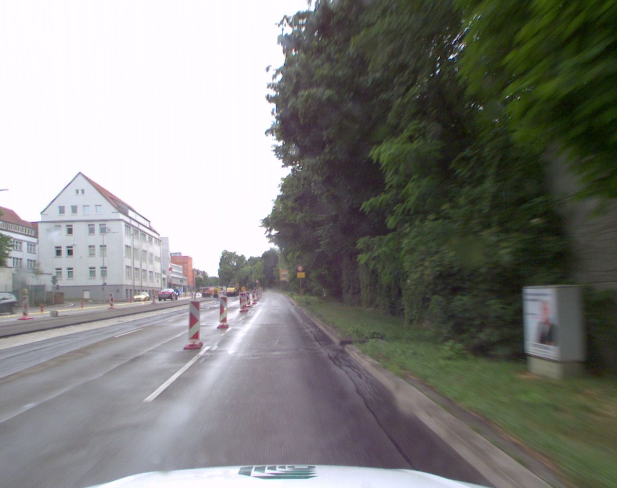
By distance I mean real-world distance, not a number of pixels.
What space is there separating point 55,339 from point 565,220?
47.1ft

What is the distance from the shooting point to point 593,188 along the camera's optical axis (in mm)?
5461

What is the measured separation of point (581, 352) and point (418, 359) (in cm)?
236

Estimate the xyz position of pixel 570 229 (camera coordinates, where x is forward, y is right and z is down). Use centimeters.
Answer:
(877, 457, -21)

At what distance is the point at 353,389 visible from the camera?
7.05 m

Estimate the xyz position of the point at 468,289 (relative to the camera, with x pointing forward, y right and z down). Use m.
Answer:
(9.16, 2.99, 0.89)

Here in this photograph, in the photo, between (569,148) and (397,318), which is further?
(397,318)

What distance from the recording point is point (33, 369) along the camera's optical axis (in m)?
8.84

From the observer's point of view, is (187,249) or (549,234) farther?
(187,249)

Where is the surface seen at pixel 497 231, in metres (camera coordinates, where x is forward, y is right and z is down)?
(9.56, 3.63, -0.21)

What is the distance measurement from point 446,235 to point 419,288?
122 cm

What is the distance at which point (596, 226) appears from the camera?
8.15m

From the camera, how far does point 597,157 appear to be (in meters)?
5.51

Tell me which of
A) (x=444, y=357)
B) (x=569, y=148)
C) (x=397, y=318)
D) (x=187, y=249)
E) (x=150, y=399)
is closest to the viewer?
(x=569, y=148)

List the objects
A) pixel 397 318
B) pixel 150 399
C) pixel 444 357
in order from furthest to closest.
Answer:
1. pixel 397 318
2. pixel 444 357
3. pixel 150 399

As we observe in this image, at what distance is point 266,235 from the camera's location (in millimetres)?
34874

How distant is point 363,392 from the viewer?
22.4 feet

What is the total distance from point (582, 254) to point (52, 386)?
908 centimetres

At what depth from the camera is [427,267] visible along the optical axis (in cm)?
986

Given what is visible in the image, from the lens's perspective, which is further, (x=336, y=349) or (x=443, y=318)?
(x=336, y=349)

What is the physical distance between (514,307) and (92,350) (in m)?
9.93

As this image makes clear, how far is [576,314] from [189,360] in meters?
7.31

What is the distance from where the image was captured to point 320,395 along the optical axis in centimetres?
664
